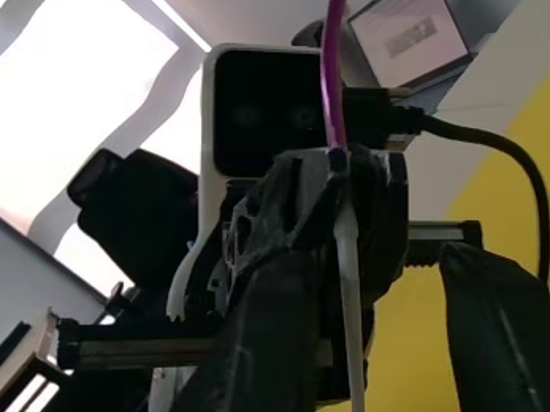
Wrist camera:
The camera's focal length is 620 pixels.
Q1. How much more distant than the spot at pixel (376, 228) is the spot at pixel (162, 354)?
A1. around 0.041 m

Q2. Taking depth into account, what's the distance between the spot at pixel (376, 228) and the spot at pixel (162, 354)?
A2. around 0.067 m

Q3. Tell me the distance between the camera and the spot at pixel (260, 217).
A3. around 0.142 m

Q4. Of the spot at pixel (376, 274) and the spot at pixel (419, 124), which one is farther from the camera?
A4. the spot at pixel (419, 124)

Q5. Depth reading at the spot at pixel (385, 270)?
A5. around 0.111 m

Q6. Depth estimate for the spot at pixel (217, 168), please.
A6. around 0.206 m

